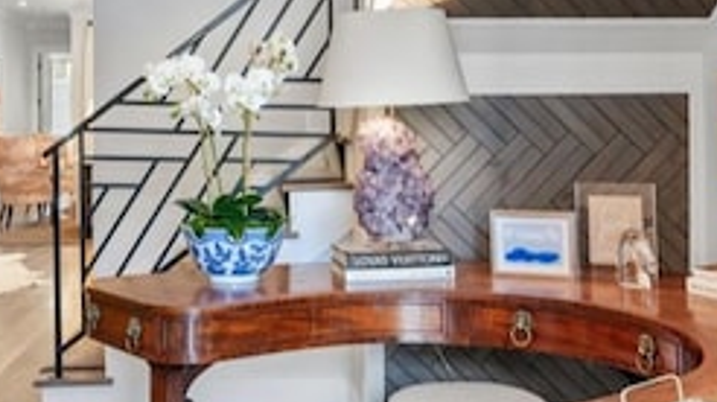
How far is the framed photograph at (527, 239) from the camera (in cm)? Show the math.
Edge pixels: (489, 243), (577, 243)
Actual size: about 25.2 cm
Size in pixels = 577 - 489 = 88 px
Focal length: about 990 px
Distance from the camera = focal length * actual size / size in pixels = 990 * 25.2 / 88 = 283.5 cm
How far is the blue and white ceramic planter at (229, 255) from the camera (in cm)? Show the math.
Edge pixels: (189, 245), (281, 243)
Actual size: about 24.8 cm
Size in pixels = sqrt((281 - 189)^2 + (245 - 243)^2) = 92 px
Distance from the camera = focal length * actual size / size in pixels = 990 * 24.8 / 92 = 266.9 cm
